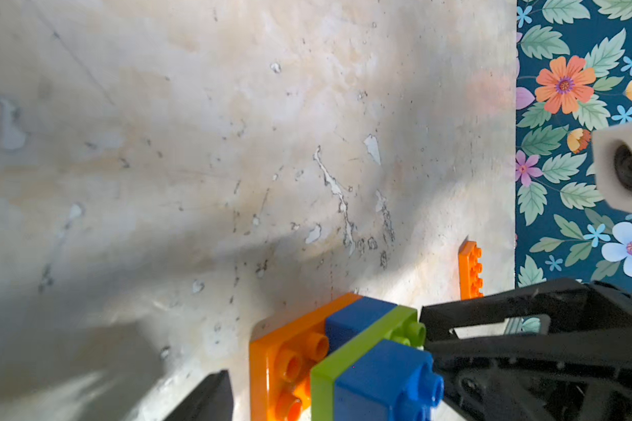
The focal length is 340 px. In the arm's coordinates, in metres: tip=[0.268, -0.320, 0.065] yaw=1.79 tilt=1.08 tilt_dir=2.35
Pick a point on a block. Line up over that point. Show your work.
Block: at (368, 396)
Where the gripper would land: (256, 353)
Error right in the picture: about 0.004 m
Error up in the picture: about -0.004 m
Picture right, in the arm's axes = (cos(yaw), sin(yaw)) = (cos(1.79), sin(1.79)) = (-0.217, 0.976)
Picture up, in the arm's axes = (-sin(yaw), cos(yaw)) = (-0.976, -0.217)
Move = error right * picture right + error up * picture up = 0.004 * (-0.217, 0.976) + (-0.004) * (-0.976, -0.217) = (0.003, 0.005) m
New position = tip + move = (0.268, -0.320) + (0.003, 0.005) = (0.271, -0.315) m
Length of the move = sqrt(0.003^2 + 0.005^2) = 0.006 m
Lined up before moving (within 0.02 m)? 0.006 < 0.02, so yes
